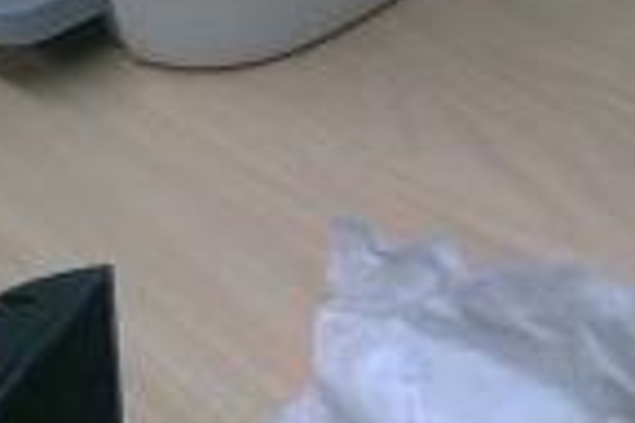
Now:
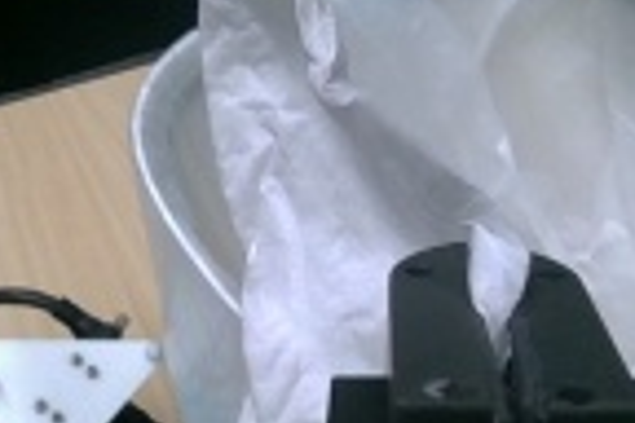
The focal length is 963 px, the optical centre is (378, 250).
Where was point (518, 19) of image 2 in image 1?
out of view
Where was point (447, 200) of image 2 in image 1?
moved
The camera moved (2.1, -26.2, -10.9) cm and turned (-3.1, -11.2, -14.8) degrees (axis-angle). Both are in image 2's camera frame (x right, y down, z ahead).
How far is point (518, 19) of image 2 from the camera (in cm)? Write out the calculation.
Same point in image 1: out of view, so can't triangulate
Depth by eye: about 36.2 cm
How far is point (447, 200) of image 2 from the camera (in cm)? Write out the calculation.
Same point in image 1: it moved, so can't triangulate
Depth by eye: about 13.0 cm
